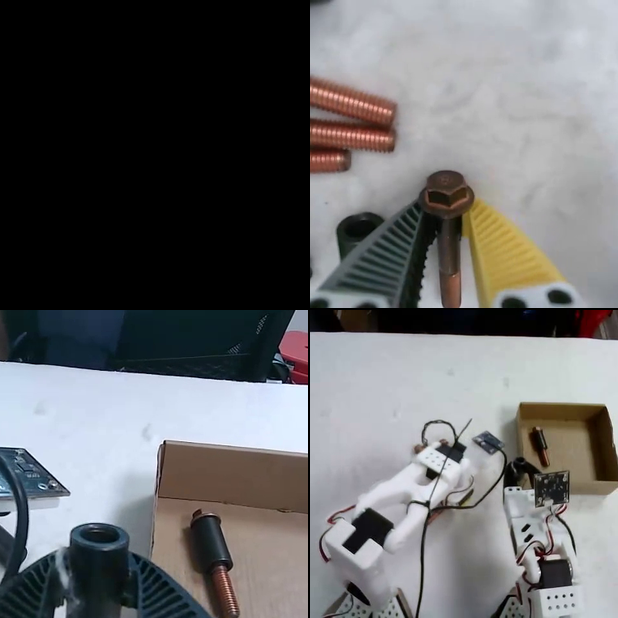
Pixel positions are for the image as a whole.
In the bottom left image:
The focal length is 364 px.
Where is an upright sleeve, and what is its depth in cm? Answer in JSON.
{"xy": [99, 548], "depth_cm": 11.2}
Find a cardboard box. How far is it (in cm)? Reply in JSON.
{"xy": [263, 480], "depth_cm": 30.3}
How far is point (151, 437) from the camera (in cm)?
41.7
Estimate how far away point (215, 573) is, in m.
0.264
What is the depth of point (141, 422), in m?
0.436
